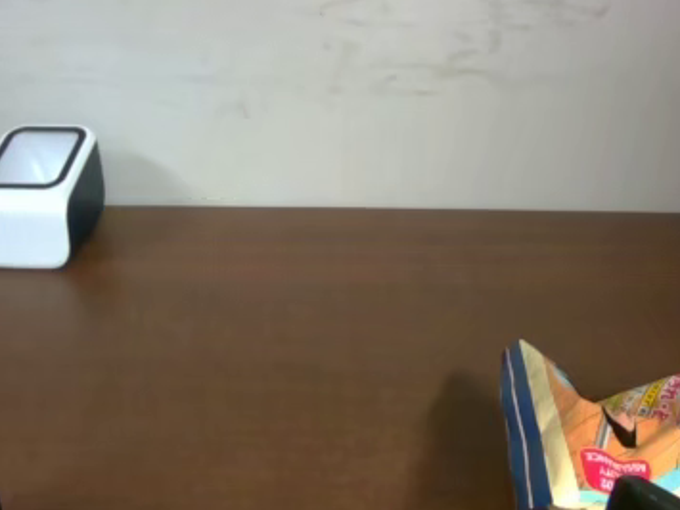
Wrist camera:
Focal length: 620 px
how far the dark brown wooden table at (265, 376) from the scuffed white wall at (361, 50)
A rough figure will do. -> The distance is about 33 centimeters.
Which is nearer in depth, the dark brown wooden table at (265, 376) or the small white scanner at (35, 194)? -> The dark brown wooden table is closer to the camera.
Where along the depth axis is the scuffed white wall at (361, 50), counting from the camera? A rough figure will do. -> Looks like 58 centimeters.
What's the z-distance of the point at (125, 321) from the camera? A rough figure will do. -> 44 centimeters.
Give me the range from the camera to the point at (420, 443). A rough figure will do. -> It's about 34 centimeters away.
